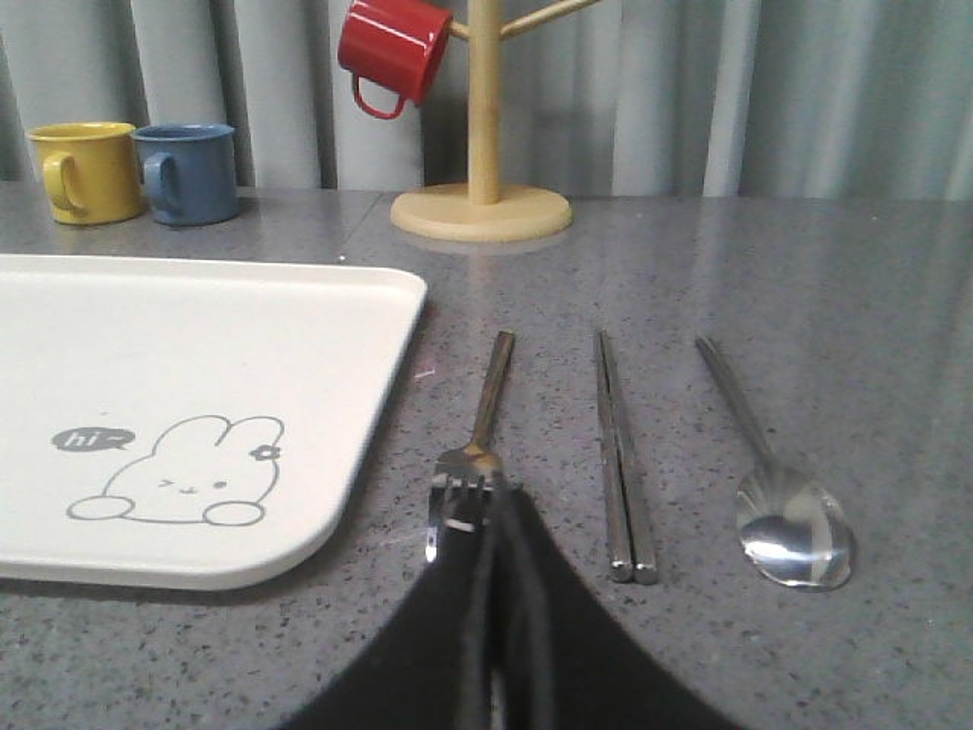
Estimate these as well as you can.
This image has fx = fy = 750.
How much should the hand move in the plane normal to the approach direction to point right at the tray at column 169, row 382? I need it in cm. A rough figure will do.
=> Left: 15 centimetres / down: 6 centimetres.
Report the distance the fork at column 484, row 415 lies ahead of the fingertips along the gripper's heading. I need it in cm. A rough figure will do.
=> 19 centimetres.
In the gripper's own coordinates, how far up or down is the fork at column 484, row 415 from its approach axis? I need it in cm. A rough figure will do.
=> Down: 7 centimetres.
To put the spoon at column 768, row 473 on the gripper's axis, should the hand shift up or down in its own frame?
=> Down.
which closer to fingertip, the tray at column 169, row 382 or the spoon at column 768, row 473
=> The spoon.
